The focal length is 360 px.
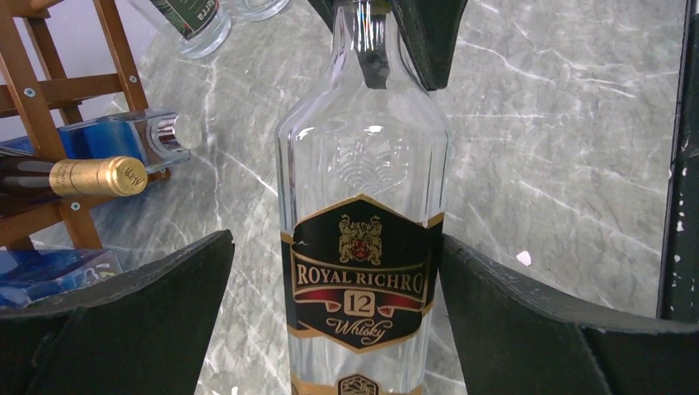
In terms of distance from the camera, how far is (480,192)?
274mm

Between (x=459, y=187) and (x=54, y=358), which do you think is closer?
(x=54, y=358)

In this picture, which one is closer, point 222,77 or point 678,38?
point 678,38

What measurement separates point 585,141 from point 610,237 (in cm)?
7.4

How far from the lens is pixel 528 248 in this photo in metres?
0.243

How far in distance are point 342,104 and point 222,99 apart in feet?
1.236

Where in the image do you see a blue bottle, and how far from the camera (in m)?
(108, 135), 0.342 m

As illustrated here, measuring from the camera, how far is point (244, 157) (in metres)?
0.394

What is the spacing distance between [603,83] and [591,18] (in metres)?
0.071

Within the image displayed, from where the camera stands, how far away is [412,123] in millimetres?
122

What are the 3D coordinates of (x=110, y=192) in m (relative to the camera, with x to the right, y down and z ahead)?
(-0.169, -0.005, 0.250)

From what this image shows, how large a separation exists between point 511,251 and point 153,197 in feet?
1.296

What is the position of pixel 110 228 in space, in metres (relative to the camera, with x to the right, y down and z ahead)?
(-0.294, 0.035, 0.436)

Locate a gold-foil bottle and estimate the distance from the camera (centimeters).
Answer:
(95, 176), 24.8 centimeters

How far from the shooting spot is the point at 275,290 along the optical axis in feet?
1.008

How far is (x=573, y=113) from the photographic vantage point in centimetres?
27.1

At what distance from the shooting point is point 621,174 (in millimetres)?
240

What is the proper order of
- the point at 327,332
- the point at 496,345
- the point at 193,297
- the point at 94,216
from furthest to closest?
1. the point at 94,216
2. the point at 327,332
3. the point at 193,297
4. the point at 496,345

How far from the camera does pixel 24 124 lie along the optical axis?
12.40 inches
